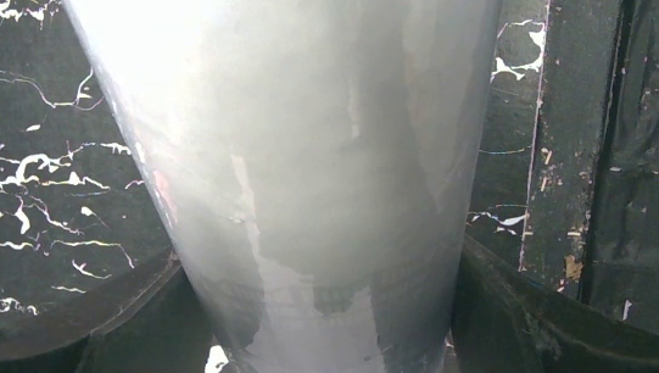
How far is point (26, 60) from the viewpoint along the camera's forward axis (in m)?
0.314

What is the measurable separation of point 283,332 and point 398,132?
4.6 cm

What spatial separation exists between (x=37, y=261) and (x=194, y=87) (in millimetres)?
337

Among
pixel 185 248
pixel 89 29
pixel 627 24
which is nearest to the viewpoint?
pixel 89 29

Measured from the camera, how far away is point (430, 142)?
74 millimetres

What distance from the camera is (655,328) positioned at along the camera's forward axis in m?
0.272

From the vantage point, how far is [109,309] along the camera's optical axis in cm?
8.9

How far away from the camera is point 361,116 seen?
0.217 ft

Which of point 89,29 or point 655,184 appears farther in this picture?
point 655,184

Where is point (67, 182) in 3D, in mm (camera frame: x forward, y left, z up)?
(327, 161, 3)

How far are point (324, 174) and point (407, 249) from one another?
24mm

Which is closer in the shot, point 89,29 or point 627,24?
point 89,29

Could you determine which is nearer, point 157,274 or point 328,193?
point 328,193

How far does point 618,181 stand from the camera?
26.2 centimetres

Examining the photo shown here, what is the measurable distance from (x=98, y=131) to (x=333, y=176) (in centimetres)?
28.1

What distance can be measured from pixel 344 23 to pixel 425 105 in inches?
0.69

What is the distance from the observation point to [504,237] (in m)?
0.274

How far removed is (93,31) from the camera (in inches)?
2.55

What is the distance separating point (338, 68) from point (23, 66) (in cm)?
31.9

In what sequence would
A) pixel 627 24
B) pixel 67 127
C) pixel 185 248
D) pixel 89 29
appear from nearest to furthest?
1. pixel 89 29
2. pixel 185 248
3. pixel 627 24
4. pixel 67 127

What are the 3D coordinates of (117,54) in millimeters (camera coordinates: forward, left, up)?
(65, 26, 16)

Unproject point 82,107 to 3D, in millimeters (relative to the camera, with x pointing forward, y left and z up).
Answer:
(313, 146, 47)

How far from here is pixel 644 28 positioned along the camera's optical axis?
0.802ft
